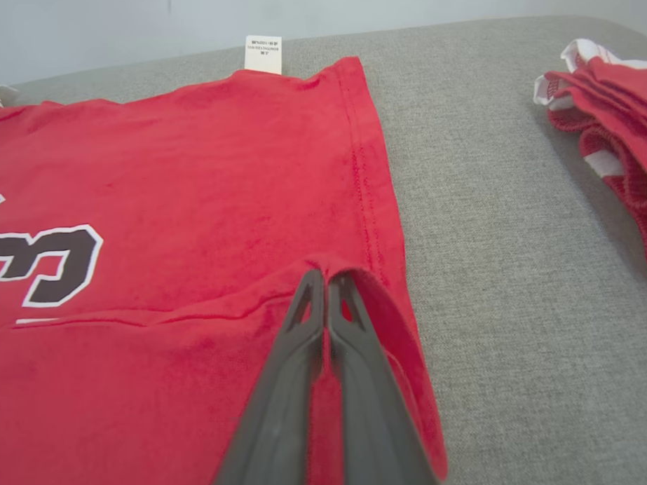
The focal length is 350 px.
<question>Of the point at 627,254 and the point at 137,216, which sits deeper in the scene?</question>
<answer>the point at 137,216</answer>
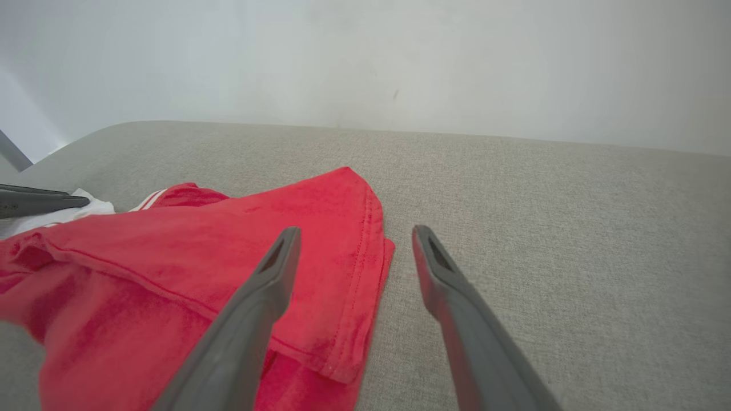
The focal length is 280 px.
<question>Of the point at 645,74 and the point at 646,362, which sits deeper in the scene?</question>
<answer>the point at 645,74</answer>
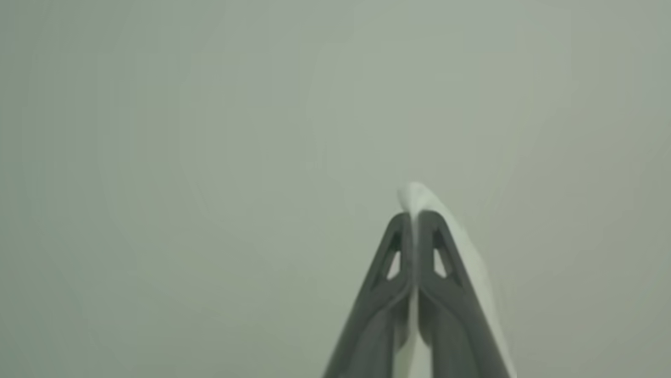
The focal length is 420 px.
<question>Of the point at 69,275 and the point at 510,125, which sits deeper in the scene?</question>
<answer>the point at 510,125</answer>
